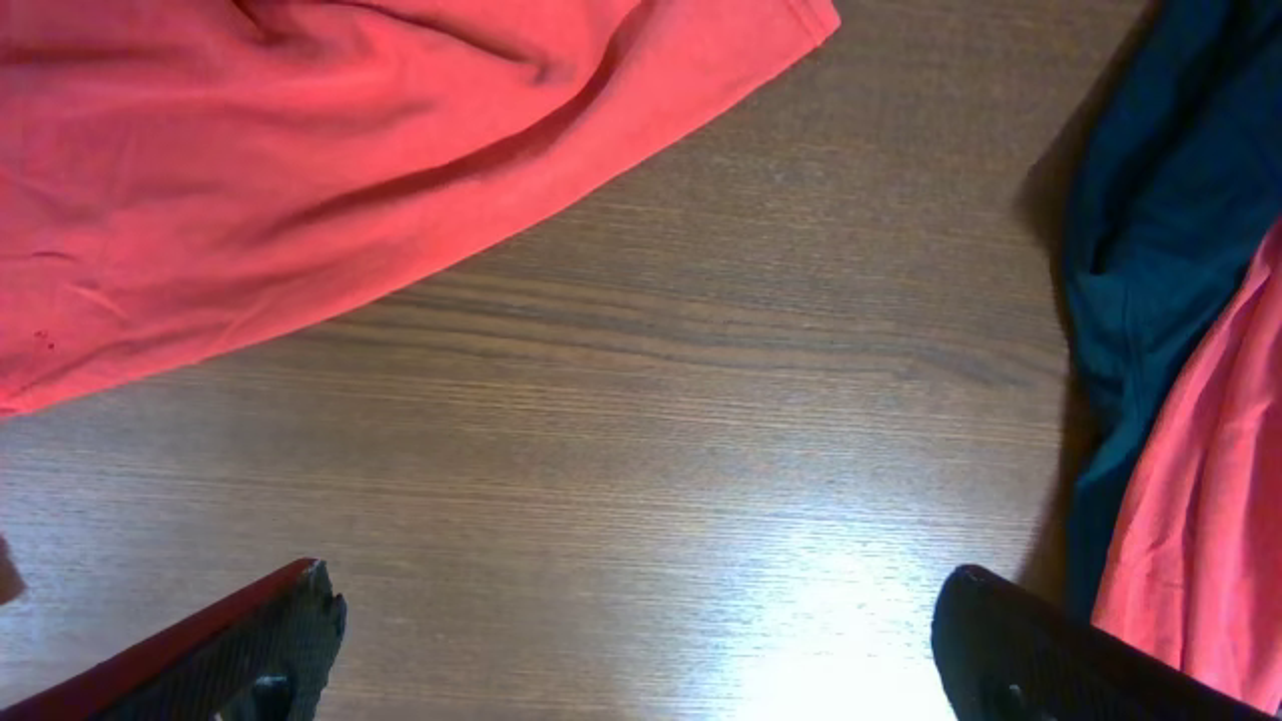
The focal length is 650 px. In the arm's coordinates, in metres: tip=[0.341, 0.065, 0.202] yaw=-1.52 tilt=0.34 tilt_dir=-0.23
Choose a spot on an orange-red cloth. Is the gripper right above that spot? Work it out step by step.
Orange-red cloth: pixel (273, 151)
Where the gripper would land: (592, 389)
Error right in the image ~ -0.140 m
Error up in the image ~ 0.106 m
Image right, in the arm's axes = (cos(yaw), sin(yaw)) = (cos(-1.52), sin(-1.52)) = (0.051, -0.999)
Image up, in the arm's axes = (-sin(yaw), cos(yaw)) = (0.999, 0.051)
Move = error right * image right + error up * image up = -0.140 * (0.051, -0.999) + 0.106 * (0.999, 0.051) = (0.099, 0.145) m
Target = tip + move = (0.341, 0.065) + (0.099, 0.145) = (0.440, 0.210) m
Distance to move = sqrt(0.099**2 + 0.145**2) = 0.176 m
Lined up (within 0.02 m)? 0.176 >= 0.02, so no
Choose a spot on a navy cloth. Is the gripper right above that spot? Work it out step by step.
Navy cloth: pixel (1176, 187)
Where the gripper would land: (592, 389)
Error right in the image ~ 0.258 m
Error up in the image ~ 0.094 m
Image right, in the arm's axes = (cos(yaw), sin(yaw)) = (cos(-1.52), sin(-1.52)) = (0.051, -0.999)
Image up, in the arm's axes = (-sin(yaw), cos(yaw)) = (0.999, 0.051)
Move = error right * image right + error up * image up = 0.258 * (0.051, -0.999) + 0.094 * (0.999, 0.051) = (0.107, -0.253) m
Target = tip + move = (0.341, 0.065) + (0.107, -0.253) = (0.448, -0.188) m
Distance to move = sqrt(0.107**2 + (-0.253)**2) = 0.275 m
Lined up (within 0.02 m)? 0.275 >= 0.02, so no
